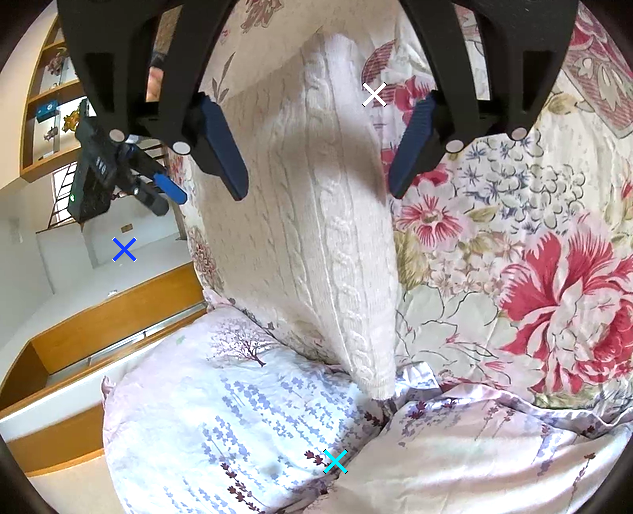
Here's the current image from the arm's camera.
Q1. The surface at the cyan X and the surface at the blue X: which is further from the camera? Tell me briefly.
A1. The surface at the blue X.

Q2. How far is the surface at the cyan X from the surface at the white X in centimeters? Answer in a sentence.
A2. I'd say 29.6 centimetres.

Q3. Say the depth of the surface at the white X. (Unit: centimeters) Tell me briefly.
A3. Somewhere near 12.2 centimetres.

